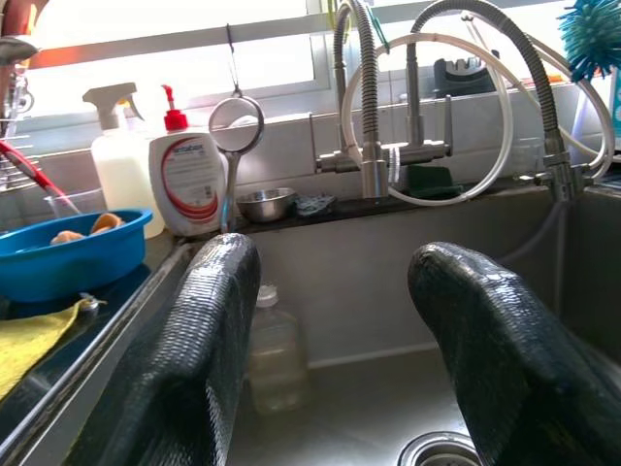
Operator: How far does the camera sit from the spot at (426, 102)?
Robot: 53.0 cm.
Operator: What depth does the camera see the spot at (292, 249) at?
Robot: 53.5 cm.
Operator: Does the spot at (407, 61) lie beyond 20 cm of the camera? Reply YES or NO.
Robot: YES.
Operator: Need depth of the spot at (469, 413) from the camera.
Robot: 7.4 cm.
Operator: Need the closer of the spot at (16, 336) and the spot at (22, 408) to the camera.
Robot: The spot at (22, 408).
Operator: Q: distance between the spot at (16, 336) and the spot at (426, 102)?
Robot: 51.5 cm.
Operator: Distance of the spot at (336, 258) from the lens?
Robot: 54.3 cm.
Operator: Please estimate how far the spot at (292, 249) lies from the spot at (336, 258).
Robot: 6.3 cm.
